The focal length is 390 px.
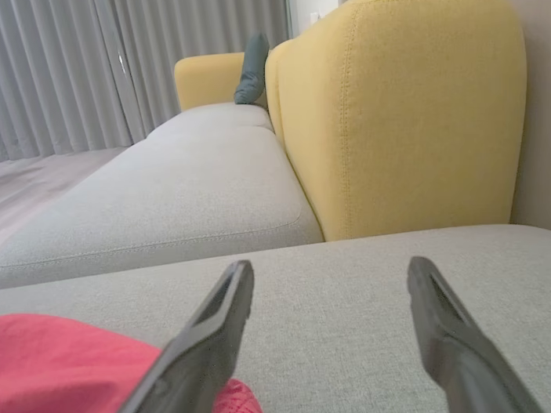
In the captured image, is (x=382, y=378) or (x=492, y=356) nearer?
(x=492, y=356)

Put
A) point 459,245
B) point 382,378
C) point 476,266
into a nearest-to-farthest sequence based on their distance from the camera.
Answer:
1. point 382,378
2. point 476,266
3. point 459,245

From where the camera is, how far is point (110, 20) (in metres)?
3.542

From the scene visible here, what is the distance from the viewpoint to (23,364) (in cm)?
24.8

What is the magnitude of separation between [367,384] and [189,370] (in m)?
0.200

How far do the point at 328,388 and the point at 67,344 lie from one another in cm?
16.8

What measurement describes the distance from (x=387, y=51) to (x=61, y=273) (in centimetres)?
58.0

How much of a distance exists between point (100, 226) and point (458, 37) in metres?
0.623

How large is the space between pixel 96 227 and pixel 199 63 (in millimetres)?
2373

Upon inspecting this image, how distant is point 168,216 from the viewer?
689 mm

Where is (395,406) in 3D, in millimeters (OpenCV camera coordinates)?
(73, 123, 219)

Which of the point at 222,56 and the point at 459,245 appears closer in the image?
the point at 459,245

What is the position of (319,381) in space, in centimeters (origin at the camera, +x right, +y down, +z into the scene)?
(2.9, 11.7, 24.7)

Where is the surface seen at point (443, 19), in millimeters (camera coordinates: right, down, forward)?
(223, -250, 508)

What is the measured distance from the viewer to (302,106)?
0.833 m

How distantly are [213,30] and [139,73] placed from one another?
0.763 metres

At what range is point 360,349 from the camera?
0.882 ft

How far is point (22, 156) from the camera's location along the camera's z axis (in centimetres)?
382.8

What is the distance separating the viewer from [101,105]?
374.3 cm

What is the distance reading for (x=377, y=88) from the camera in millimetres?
527

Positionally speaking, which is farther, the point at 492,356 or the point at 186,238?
the point at 186,238

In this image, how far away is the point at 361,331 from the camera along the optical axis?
287mm

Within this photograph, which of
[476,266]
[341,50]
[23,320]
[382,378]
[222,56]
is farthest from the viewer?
[222,56]
